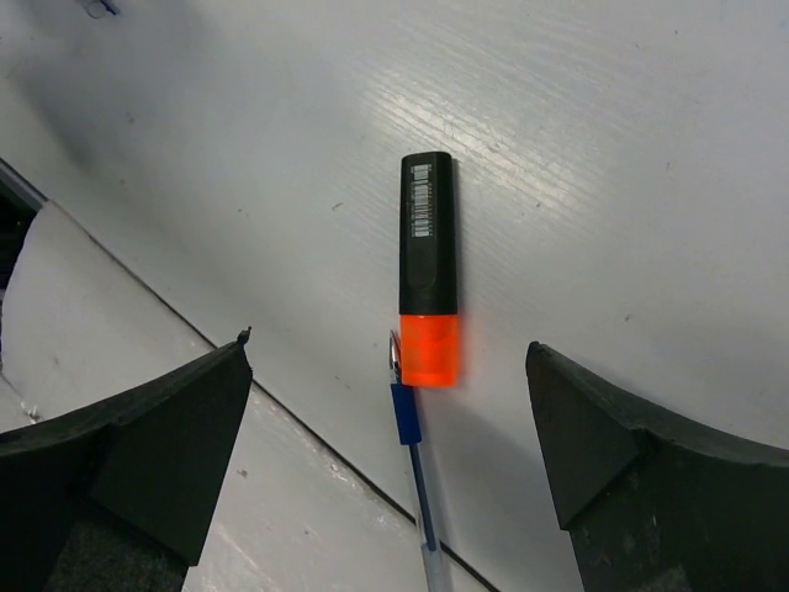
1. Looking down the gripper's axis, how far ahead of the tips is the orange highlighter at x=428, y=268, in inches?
2.6 inches
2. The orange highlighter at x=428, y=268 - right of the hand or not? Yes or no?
Yes
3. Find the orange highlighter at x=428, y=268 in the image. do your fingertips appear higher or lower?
Lower
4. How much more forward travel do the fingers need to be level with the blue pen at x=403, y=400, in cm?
2.7 centimetres
